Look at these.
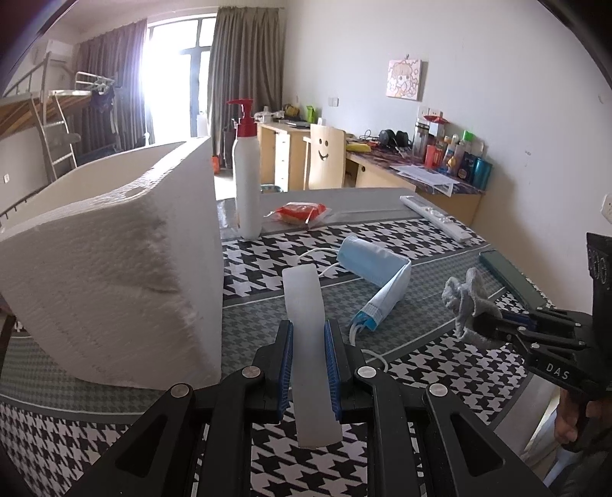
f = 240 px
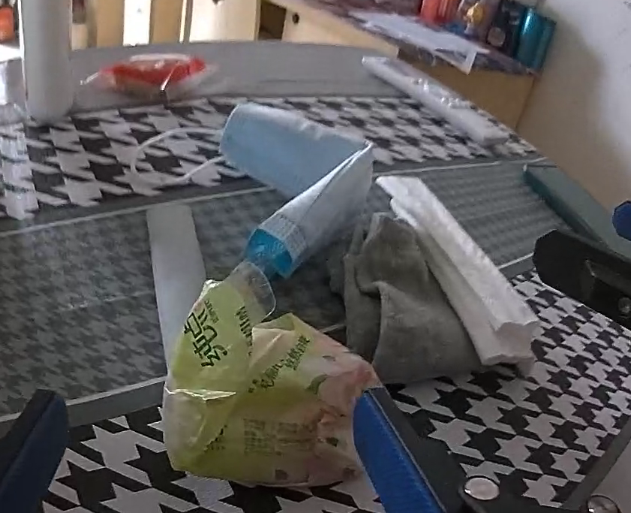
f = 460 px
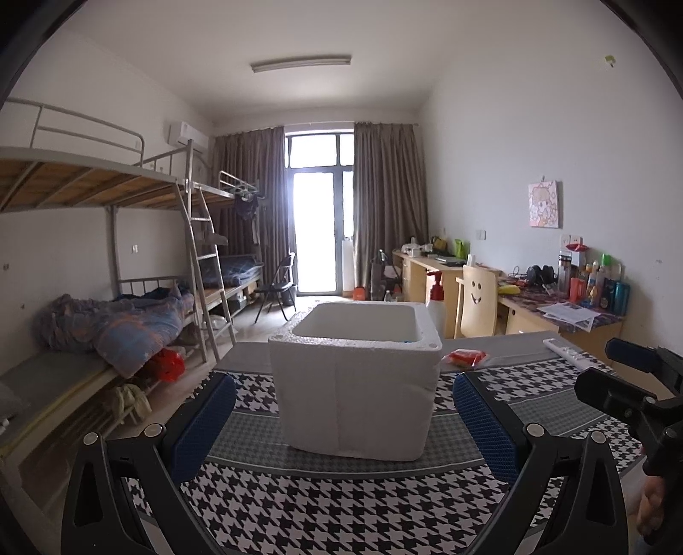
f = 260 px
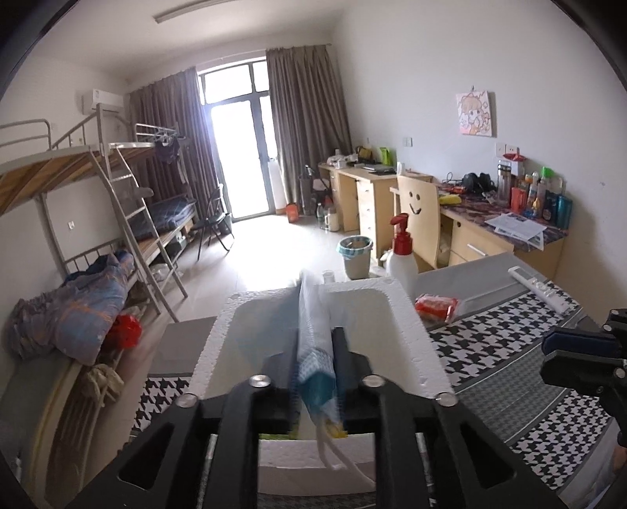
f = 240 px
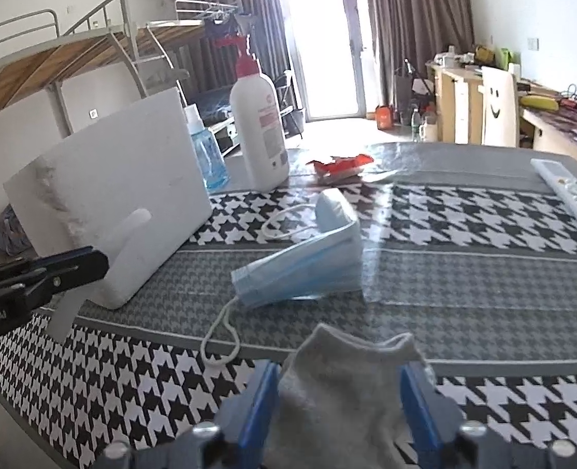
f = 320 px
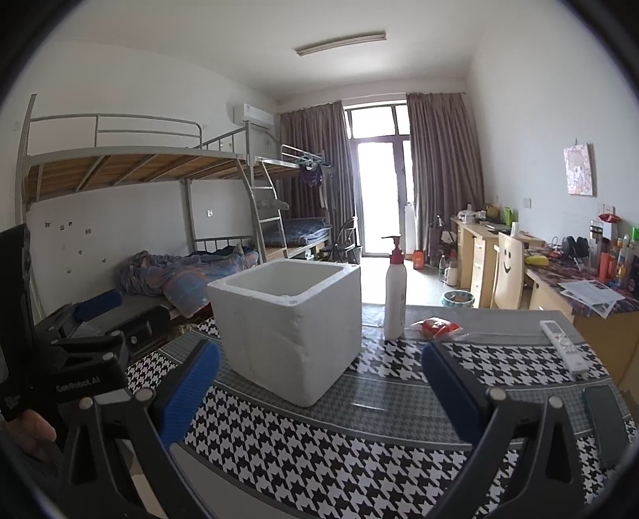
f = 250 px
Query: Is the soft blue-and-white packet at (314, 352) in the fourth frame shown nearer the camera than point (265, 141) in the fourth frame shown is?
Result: Yes.
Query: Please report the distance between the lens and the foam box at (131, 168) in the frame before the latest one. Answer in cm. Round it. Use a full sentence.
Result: The foam box at (131, 168) in the frame before the latest one is at a depth of 27 cm.
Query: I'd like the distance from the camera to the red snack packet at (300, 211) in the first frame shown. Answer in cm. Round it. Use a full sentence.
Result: The camera sees the red snack packet at (300, 211) in the first frame shown at a depth of 37 cm.
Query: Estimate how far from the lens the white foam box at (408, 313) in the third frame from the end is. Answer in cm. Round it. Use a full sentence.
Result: Looking through the camera, the white foam box at (408, 313) in the third frame from the end is about 19 cm away.
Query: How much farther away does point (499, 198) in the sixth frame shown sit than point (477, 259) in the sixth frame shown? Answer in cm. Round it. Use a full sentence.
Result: The range offset of point (499, 198) in the sixth frame shown beyond point (477, 259) in the sixth frame shown is 60 cm.
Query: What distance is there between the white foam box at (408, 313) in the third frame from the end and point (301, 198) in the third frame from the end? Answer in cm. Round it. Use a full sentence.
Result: The Euclidean distance from the white foam box at (408, 313) in the third frame from the end to point (301, 198) in the third frame from the end measures 339 cm.
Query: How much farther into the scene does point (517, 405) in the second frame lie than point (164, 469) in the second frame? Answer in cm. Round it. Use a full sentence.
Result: Point (517, 405) in the second frame is farther from the camera than point (164, 469) in the second frame by 6 cm.
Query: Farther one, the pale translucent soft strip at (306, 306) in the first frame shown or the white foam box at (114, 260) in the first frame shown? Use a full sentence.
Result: Comparing the white foam box at (114, 260) in the first frame shown and the pale translucent soft strip at (306, 306) in the first frame shown, the more distant object is the pale translucent soft strip.
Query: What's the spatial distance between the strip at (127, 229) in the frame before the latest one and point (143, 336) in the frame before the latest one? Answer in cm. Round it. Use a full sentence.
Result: The real-world distance between the strip at (127, 229) in the frame before the latest one and point (143, 336) in the frame before the latest one is approximately 9 cm.
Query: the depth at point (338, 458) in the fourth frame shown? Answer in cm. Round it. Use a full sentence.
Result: Point (338, 458) in the fourth frame shown has a depth from the camera of 10 cm.
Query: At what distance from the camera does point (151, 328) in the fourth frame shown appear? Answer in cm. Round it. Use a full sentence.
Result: The distance between the lens and point (151, 328) in the fourth frame shown is 160 cm.
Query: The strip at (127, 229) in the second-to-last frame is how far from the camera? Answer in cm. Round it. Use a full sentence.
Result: Relative to the camera, the strip at (127, 229) in the second-to-last frame sits at a depth of 20 cm.
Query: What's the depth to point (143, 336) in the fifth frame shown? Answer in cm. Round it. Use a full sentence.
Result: The distance between the lens and point (143, 336) in the fifth frame shown is 23 cm.
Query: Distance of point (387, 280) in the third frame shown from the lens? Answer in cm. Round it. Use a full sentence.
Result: The camera is separated from point (387, 280) in the third frame shown by 337 cm.
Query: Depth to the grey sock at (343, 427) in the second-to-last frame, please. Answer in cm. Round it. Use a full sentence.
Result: Along the camera's viewing axis, the grey sock at (343, 427) in the second-to-last frame is 12 cm out.
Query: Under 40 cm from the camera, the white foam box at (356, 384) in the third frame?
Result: Yes.
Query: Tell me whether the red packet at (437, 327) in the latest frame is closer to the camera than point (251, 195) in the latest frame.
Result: Yes.
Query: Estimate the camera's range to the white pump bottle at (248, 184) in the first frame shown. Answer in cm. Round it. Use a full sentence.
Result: The white pump bottle at (248, 184) in the first frame shown sits 29 cm from the camera.
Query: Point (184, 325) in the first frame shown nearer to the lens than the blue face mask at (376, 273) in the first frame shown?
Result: Yes.
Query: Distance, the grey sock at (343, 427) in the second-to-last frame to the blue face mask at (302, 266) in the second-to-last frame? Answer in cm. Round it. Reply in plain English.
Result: Straight-line distance, the grey sock at (343, 427) in the second-to-last frame to the blue face mask at (302, 266) in the second-to-last frame: 10 cm.
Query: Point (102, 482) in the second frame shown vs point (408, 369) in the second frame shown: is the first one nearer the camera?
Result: Yes.
